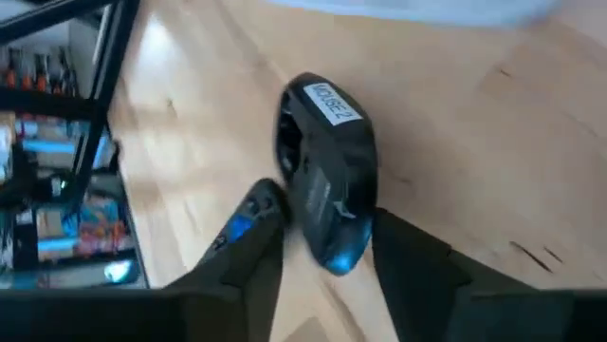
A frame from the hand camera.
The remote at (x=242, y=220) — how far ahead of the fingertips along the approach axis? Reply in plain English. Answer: About 8.8 cm, forward only.
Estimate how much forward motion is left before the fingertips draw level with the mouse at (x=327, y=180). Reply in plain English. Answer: Around 1.4 cm to go.
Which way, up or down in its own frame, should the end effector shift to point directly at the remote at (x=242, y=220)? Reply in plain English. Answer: To aim directly at the remote at (x=242, y=220), the end effector must shift, in its own frame, down.
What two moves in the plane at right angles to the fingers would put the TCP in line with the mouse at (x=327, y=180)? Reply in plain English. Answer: Approximately 0.0 cm to the left and 1.0 cm up.
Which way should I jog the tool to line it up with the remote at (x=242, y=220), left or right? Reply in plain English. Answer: Pretty sure it's left.
